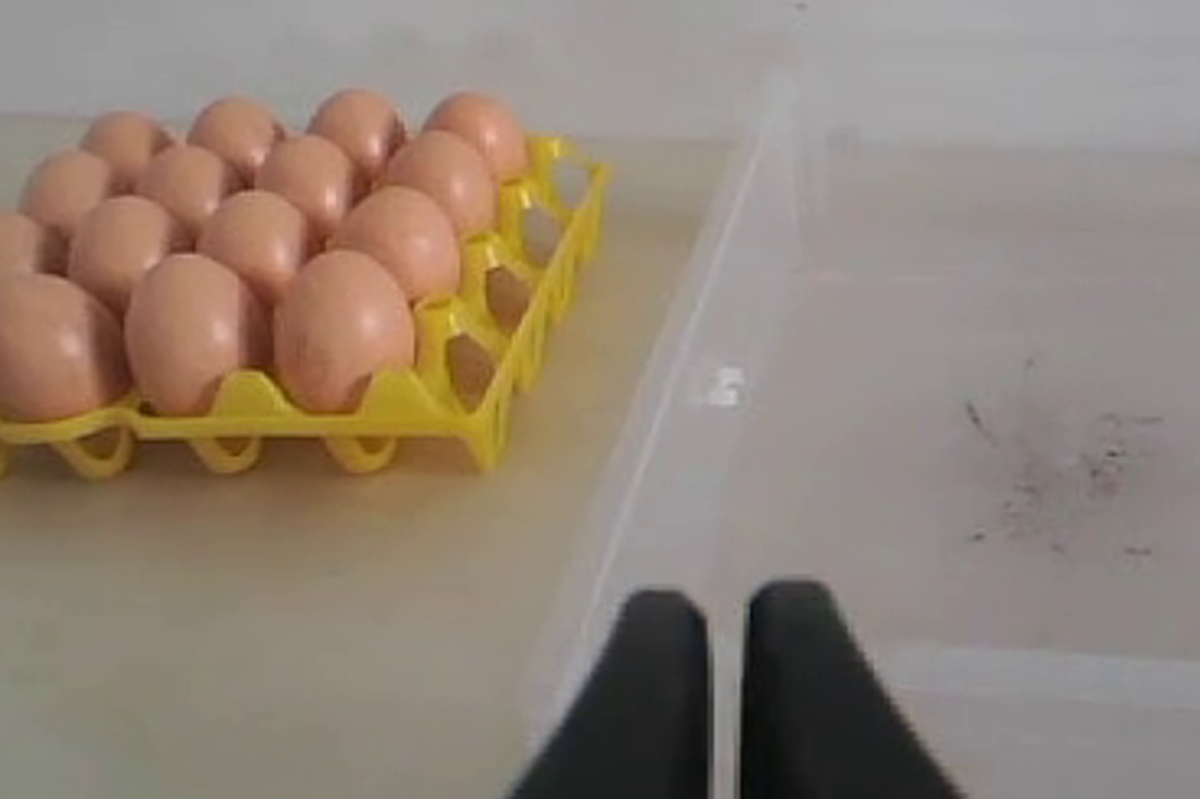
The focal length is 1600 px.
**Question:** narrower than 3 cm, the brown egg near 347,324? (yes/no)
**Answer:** No

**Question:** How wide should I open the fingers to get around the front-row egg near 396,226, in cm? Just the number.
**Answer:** 4.3

